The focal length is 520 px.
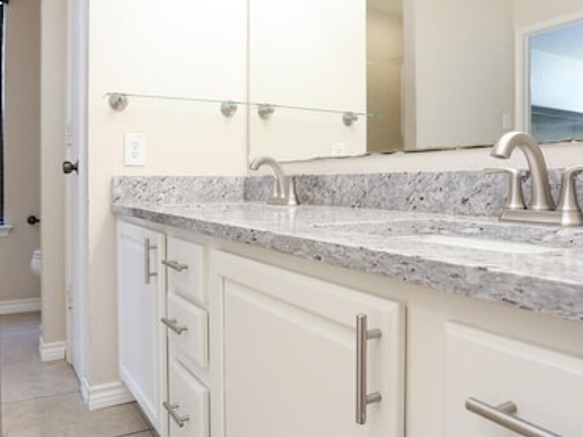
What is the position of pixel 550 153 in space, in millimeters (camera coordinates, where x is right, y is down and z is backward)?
(564, -143, -1150)

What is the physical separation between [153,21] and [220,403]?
146cm

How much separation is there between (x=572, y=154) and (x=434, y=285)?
0.72 meters

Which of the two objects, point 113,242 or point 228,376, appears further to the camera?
point 113,242

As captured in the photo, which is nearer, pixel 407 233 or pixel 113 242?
pixel 407 233

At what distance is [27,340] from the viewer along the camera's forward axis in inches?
112

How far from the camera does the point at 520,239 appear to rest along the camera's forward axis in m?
1.03

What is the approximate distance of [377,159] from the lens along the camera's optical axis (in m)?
1.64

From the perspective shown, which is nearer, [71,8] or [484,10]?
[484,10]

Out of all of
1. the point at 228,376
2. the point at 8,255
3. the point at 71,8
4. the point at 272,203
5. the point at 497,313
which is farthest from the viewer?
the point at 8,255

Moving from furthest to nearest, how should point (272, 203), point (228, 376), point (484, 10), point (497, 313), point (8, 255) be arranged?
point (8, 255) > point (272, 203) > point (484, 10) > point (228, 376) > point (497, 313)

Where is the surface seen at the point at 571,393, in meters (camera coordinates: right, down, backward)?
(0.24, 0.15, -0.46)

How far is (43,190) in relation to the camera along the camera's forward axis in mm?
2526

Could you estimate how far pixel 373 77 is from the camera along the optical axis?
166cm

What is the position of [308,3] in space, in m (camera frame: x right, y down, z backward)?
(0.06, -0.82, -1.97)

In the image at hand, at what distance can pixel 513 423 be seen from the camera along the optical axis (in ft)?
1.59

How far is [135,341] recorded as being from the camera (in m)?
1.73

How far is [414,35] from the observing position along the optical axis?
4.86ft

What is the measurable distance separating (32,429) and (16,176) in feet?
7.00

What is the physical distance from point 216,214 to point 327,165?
628mm

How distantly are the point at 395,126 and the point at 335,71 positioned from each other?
1.42 feet

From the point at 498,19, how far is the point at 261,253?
0.83 meters

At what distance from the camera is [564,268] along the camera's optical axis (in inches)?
20.2
